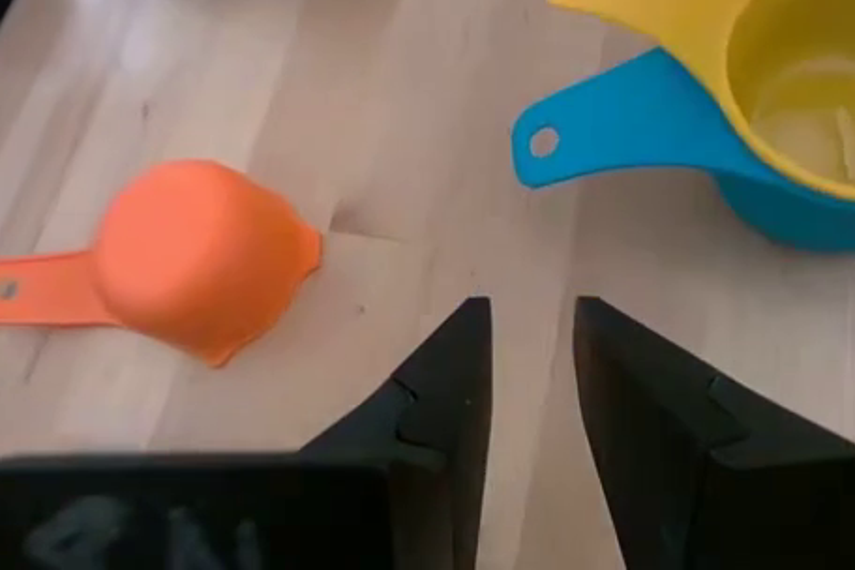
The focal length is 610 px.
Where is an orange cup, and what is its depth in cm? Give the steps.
Position in the image: (199, 261)
Endpoints: (135, 329), (167, 164)
Apparent size = √((167 - 135)² + (329 - 164)²) = 168 px
Actual size ≈ 5.8 cm
Depth = focal length · actual size / apparent size = 610 · 5.8 / 168 = 21.1 cm
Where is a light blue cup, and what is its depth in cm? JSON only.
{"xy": [636, 119], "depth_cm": 17.2}
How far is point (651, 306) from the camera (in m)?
0.199
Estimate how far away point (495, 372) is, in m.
0.202
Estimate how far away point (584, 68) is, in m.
0.238
